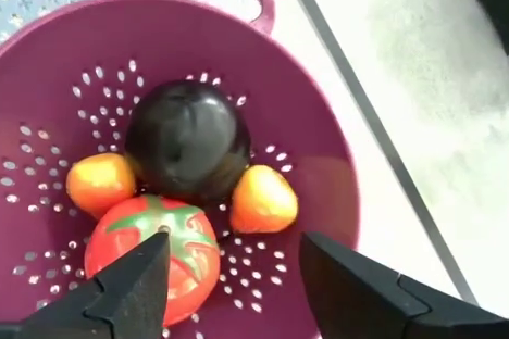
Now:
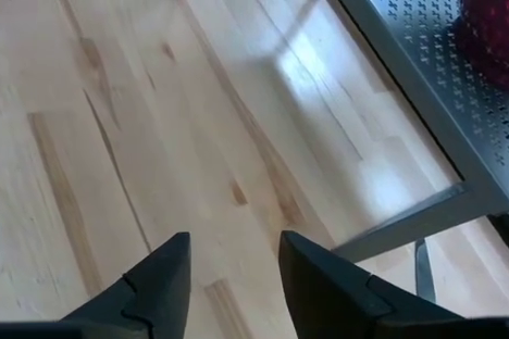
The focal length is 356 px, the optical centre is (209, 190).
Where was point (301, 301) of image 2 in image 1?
on the gripper
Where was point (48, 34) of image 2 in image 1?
out of view
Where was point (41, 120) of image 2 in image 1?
out of view
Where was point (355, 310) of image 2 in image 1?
on the gripper
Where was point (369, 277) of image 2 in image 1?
on the gripper
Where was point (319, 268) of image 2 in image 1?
on the gripper
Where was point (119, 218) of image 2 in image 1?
out of view
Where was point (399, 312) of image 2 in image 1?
on the gripper
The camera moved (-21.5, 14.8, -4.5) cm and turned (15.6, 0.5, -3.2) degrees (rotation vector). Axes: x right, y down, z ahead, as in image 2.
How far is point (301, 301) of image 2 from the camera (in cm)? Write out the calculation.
Match in image 1: it moves with the camera, so can't triangulate
Depth by eye ~ 8.7 cm
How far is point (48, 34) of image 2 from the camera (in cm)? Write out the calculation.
Match in image 1: out of view, so can't triangulate
Depth by eye ~ 27.6 cm
